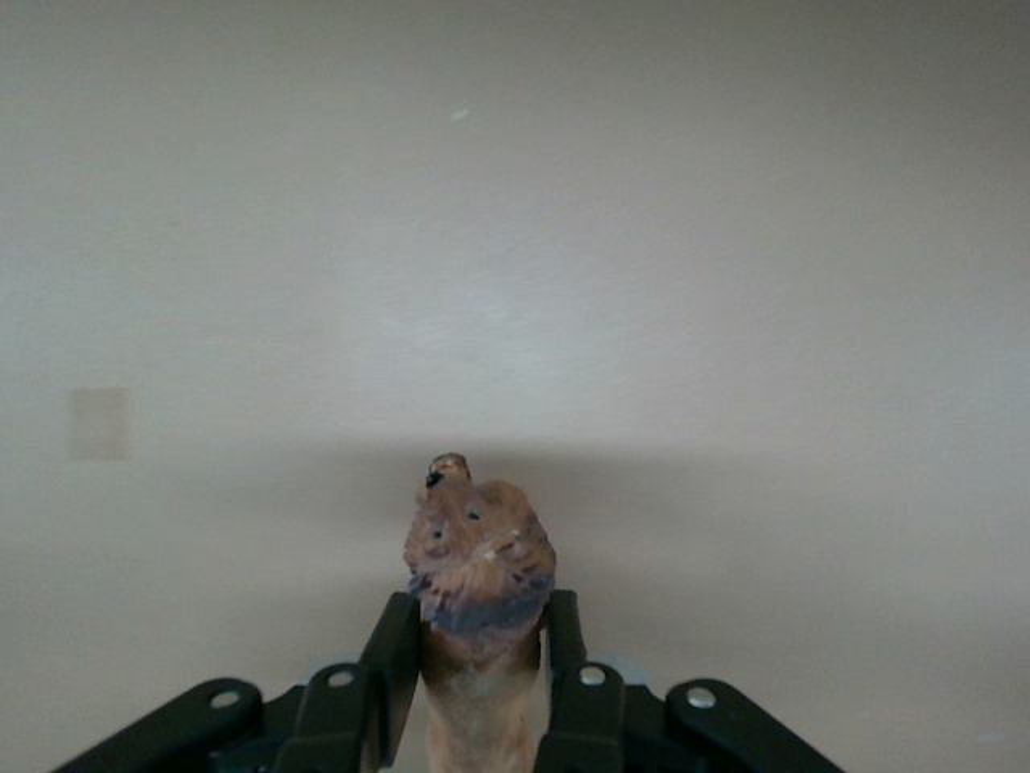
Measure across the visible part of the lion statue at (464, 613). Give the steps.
Real span ≈ 2.6 cm
Edge pixels: (420, 613), (541, 613)
Span in the image = 541 - 420 = 121 px
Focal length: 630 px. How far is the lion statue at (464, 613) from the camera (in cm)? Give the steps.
Distance = focal length · real span / span in the image = 630 · 2.6 / 121 = 13.5 cm
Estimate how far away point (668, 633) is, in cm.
25.6
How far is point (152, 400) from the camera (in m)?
0.251
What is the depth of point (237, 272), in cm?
25.1
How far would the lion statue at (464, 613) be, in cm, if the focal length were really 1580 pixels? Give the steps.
Distance = focal length · real span / span in the image = 1580 · 2.6 / 121 = 34.0 cm
